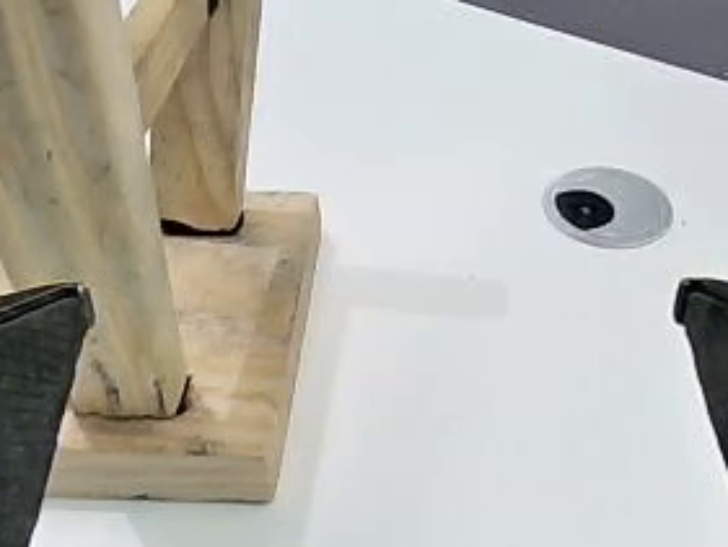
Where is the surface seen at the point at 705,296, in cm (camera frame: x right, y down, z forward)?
(4.2, 0.3, 9.6)

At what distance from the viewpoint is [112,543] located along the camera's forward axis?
10.25 inches

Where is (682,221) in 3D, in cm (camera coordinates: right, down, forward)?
(14.7, -2.4, 35.8)

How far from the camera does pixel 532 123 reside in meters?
0.420

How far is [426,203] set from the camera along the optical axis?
37.8cm

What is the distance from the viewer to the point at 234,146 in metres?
0.295

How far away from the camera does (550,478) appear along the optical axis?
0.266m

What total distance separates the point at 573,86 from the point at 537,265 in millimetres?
149

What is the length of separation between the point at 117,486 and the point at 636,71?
35.4 cm

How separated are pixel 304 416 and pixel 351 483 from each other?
3.3cm

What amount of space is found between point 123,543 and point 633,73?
36.0cm

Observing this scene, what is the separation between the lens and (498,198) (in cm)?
37.8

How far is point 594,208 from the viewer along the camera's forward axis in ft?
1.206

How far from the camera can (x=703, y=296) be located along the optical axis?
0.097 meters

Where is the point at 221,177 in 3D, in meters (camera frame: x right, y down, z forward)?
(-0.055, -0.037, 0.305)

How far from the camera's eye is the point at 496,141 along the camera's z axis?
411mm

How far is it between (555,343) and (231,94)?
155mm
